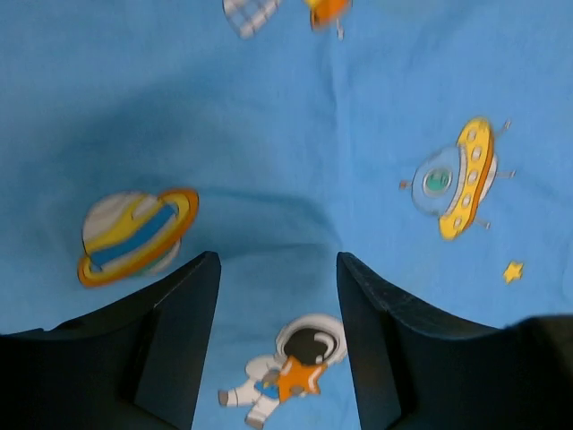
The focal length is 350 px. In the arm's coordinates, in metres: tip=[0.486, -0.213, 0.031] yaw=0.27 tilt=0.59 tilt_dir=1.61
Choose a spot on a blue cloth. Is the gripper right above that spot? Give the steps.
Blue cloth: pixel (295, 127)
Spot straight below the gripper: (272, 248)
Offset right in the picture ≈ 0.011 m
Offset up in the picture ≈ 0.053 m
Picture right, in the arm's axes = (cos(yaw), sin(yaw)) = (cos(0.27), sin(0.27)) = (0.964, 0.267)
Picture up, in the arm's axes = (-sin(yaw), cos(yaw)) = (-0.267, 0.964)
Move = offset right · picture right + offset up · picture up = 0.011 · (0.964, 0.267) + 0.053 · (-0.267, 0.964) = (-0.004, 0.054) m
Target = tip + move = (0.486, -0.213) + (-0.004, 0.054) = (0.482, -0.159) m
Length of the move = √((-0.004)² + 0.054²) = 0.054 m
Lined up (within 0.02 m)? 0.054 ≥ 0.02, so no
